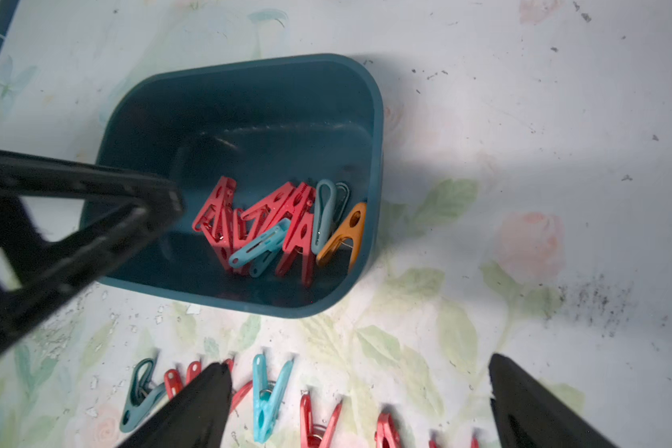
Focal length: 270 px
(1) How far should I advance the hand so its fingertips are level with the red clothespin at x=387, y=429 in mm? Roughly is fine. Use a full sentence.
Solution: Projected onto the approach axis, the distance from the fingertips to the red clothespin at x=387, y=429 comes to 40 mm.
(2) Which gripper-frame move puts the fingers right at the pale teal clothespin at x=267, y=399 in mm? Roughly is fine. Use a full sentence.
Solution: For the jaws to reach the pale teal clothespin at x=267, y=399, they need to travel 67 mm left, 125 mm down and 66 mm forward.
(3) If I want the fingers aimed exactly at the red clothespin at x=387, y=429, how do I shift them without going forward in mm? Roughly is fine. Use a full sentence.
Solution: The lateral and vertical move bringing the gripper in line with the red clothespin at x=387, y=429 is 22 mm right and 111 mm down.
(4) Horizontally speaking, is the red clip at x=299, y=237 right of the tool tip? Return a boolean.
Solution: False
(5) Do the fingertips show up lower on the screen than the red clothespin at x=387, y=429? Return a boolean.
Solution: False.
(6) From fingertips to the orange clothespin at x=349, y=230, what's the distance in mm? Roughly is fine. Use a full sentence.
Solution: The distance from the fingertips to the orange clothespin at x=349, y=230 is 117 mm.
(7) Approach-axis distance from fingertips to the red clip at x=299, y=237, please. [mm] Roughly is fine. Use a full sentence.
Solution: Along the tool axis, the red clip at x=299, y=237 sits beyond the tool tip by 128 mm.
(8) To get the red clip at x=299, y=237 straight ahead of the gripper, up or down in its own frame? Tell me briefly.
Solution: You'd move down.
